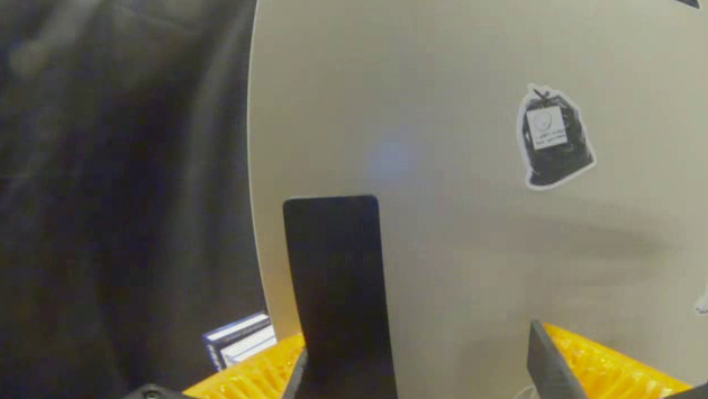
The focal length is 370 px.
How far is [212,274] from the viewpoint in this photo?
877 mm

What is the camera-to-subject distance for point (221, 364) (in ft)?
1.838

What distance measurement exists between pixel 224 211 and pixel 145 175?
25.6 cm

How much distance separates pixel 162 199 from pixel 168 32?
0.440m

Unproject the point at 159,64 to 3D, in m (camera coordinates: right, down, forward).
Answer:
(-0.473, -0.335, 0.714)

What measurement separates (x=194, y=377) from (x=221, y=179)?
590mm

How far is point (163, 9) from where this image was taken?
0.680m

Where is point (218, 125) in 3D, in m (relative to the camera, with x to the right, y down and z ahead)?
(-0.364, -0.212, 0.908)

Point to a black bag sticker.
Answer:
[554,136]

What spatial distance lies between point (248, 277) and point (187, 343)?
28.5 centimetres

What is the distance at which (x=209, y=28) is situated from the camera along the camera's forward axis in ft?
2.718

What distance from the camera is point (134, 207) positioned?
0.704 m

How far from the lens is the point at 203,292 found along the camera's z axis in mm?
847

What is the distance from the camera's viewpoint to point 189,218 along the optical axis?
0.829 m

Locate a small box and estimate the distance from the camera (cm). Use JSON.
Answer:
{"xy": [238, 338], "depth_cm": 58.8}

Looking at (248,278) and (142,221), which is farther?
(248,278)

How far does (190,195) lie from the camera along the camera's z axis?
2.734 feet
